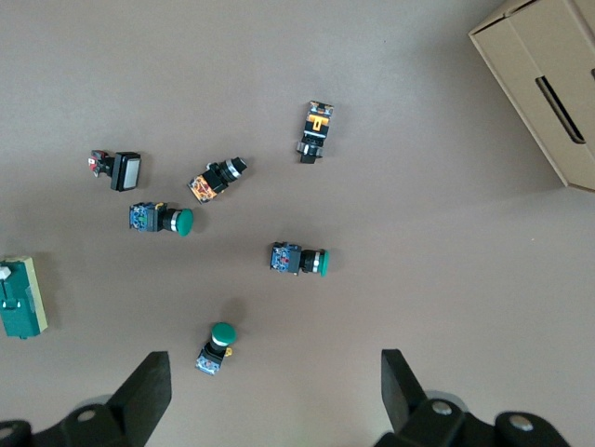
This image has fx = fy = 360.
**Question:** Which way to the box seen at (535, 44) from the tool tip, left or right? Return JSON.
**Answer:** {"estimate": "right"}

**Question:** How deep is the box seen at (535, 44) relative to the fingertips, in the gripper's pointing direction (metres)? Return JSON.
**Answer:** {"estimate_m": 0.200}

